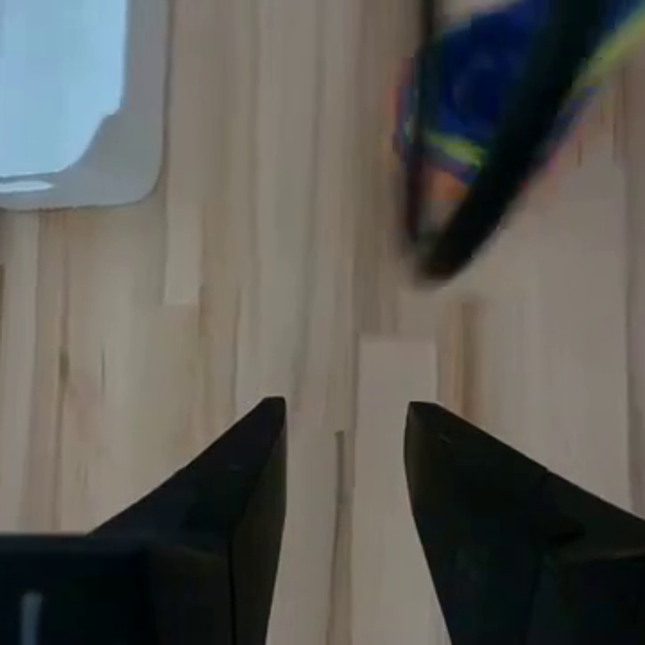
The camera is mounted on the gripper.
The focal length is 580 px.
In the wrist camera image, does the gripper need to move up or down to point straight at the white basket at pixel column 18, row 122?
Up.
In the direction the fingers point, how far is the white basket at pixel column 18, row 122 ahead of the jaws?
305 millimetres.
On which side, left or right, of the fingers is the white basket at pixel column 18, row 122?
Left.
